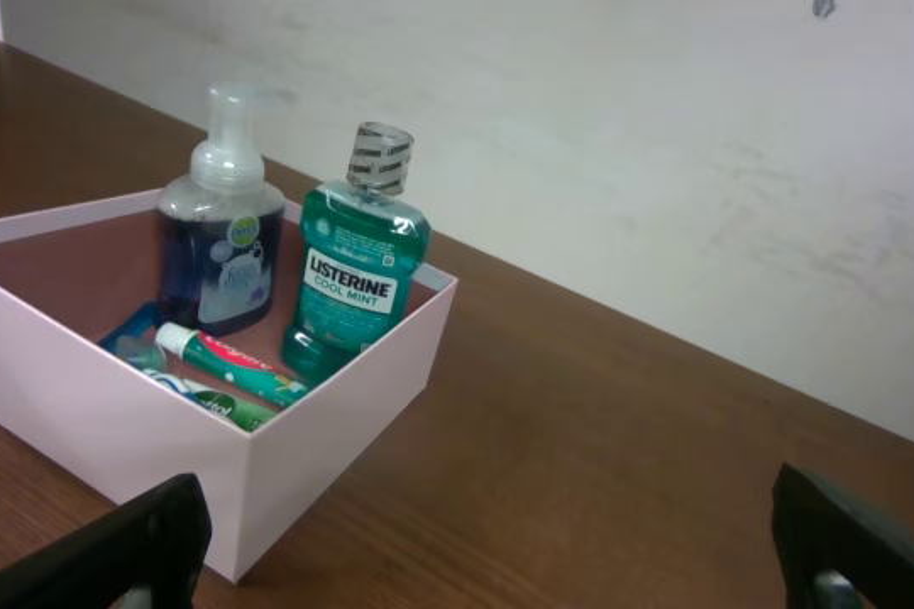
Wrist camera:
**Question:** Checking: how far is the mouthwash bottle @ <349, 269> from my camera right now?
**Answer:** 32cm

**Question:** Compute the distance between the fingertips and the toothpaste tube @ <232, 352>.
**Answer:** 29cm

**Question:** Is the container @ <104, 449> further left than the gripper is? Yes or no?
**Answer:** yes

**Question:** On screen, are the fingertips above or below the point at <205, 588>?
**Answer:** above

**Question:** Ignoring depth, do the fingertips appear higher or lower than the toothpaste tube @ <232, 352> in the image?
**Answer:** lower

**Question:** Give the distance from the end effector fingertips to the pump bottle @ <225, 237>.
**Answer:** 30cm

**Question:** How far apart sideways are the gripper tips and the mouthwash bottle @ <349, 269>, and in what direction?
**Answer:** 7cm to the left

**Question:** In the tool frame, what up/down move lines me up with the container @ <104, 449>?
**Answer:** 9cm down

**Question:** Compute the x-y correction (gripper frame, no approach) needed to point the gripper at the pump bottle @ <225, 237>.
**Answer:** 16cm to the left, 3cm down

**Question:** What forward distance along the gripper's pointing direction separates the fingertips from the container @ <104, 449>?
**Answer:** 12cm

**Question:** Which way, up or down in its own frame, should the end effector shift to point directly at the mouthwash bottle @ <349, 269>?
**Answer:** down

